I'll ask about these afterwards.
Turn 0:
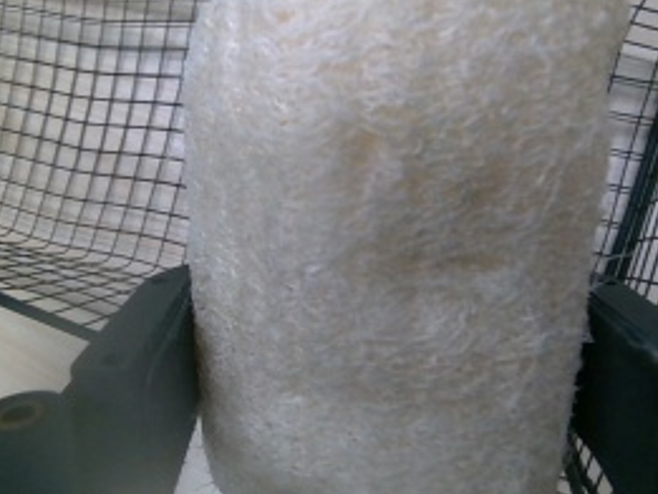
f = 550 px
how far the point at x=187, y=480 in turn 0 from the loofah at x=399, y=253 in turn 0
~23.0 cm
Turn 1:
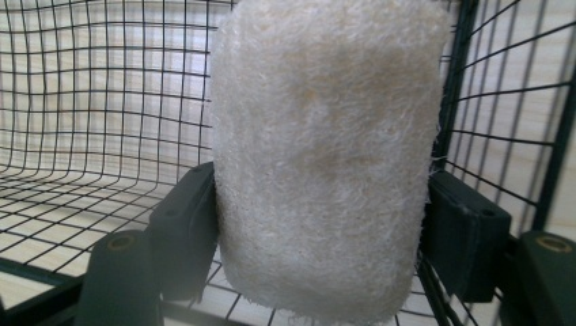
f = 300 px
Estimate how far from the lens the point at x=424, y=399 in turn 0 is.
~6.8 cm
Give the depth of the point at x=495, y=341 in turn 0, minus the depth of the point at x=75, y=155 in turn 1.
-12.5 cm
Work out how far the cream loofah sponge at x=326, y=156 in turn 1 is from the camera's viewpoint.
~6.3 cm
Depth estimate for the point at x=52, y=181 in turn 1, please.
~19.6 cm
